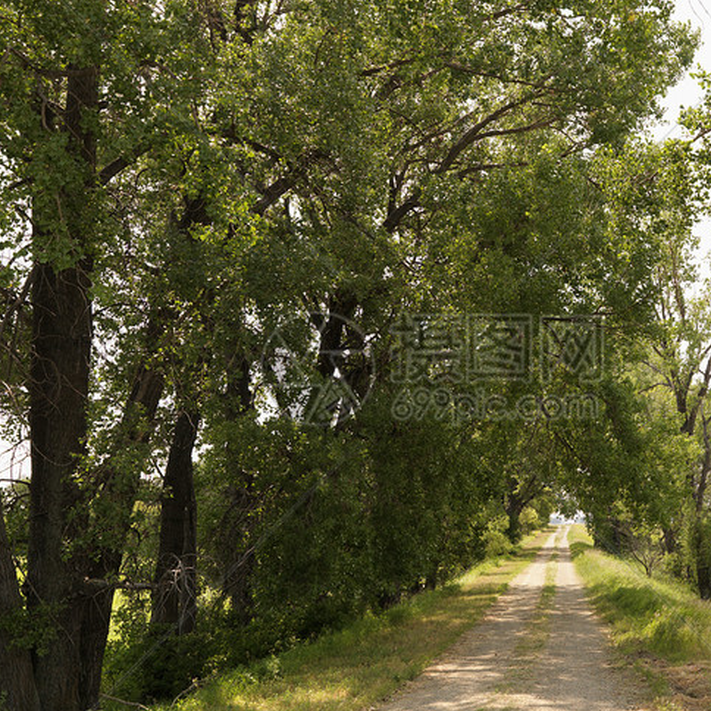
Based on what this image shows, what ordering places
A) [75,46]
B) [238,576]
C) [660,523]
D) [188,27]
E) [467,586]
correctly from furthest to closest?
1. [467,586]
2. [660,523]
3. [238,576]
4. [188,27]
5. [75,46]

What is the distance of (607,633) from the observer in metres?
17.8

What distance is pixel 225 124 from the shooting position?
12.2 m

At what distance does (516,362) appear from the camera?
15342 millimetres

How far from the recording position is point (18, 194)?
9924mm

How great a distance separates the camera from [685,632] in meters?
14.5

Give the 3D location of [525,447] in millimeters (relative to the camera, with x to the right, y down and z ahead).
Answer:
(4544, 2448, 19680)

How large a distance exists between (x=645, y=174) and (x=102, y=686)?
13.4 meters

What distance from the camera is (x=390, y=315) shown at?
16.1 m

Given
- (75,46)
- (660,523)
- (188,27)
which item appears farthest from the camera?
(660,523)

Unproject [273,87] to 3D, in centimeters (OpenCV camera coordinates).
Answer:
(-128, -435, 1257)

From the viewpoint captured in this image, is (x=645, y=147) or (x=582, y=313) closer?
(x=645, y=147)

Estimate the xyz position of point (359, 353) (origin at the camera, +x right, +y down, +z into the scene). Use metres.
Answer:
(0.13, -0.04, 17.27)

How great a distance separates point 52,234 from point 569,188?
9307mm

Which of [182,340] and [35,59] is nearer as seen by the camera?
[35,59]

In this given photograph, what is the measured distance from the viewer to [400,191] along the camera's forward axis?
19193 millimetres

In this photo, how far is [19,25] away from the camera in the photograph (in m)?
10.2

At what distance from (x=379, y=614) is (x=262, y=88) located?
14.3 m

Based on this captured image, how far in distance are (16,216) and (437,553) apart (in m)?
12.1

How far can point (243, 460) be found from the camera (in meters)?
13.5

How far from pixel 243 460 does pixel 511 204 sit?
7307 millimetres

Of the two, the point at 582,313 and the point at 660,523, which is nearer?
the point at 582,313

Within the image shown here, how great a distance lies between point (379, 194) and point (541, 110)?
5.02 m
